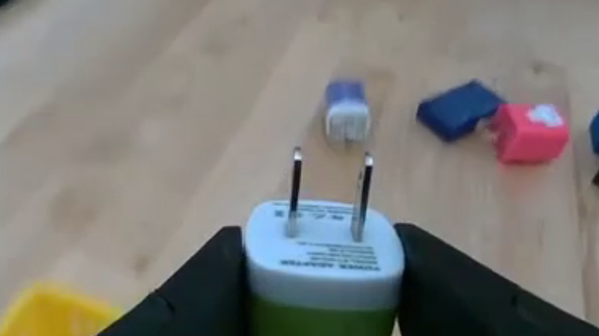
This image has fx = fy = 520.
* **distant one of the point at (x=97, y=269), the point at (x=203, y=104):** The point at (x=203, y=104)
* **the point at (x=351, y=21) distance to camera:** 48.5 cm
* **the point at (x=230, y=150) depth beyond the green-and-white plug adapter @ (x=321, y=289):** 26.5 cm
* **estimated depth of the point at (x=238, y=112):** 38.1 cm
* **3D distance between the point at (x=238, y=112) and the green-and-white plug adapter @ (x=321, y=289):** 30.4 cm
